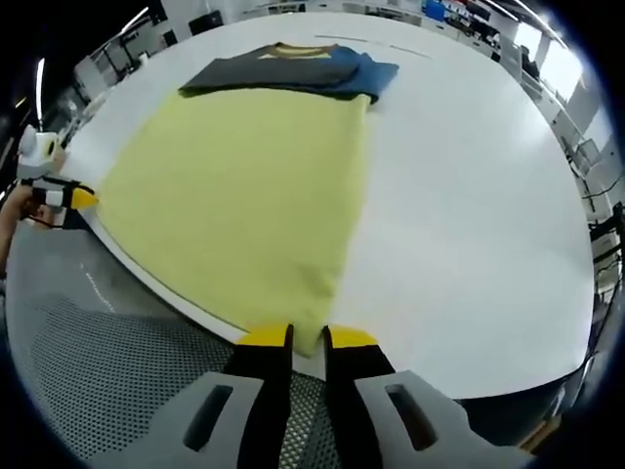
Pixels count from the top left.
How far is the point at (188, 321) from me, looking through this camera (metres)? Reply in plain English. 0.139m, roughly.
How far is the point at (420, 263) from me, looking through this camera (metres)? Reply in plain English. 0.128m, roughly.
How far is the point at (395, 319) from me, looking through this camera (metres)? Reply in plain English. 0.117m, roughly.
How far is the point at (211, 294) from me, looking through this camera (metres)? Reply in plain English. 0.133m, roughly.
